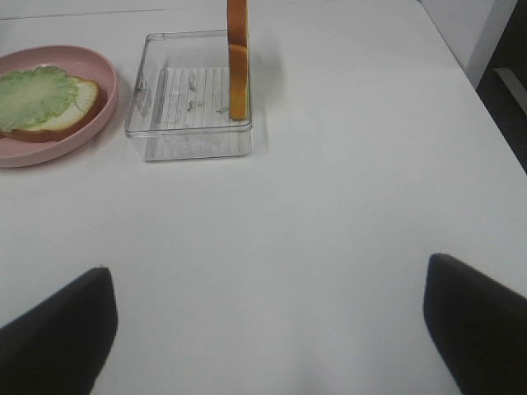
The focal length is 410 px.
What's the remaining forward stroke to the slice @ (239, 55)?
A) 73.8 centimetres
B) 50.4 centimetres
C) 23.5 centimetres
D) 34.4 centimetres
D
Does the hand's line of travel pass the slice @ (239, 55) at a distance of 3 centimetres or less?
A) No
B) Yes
A
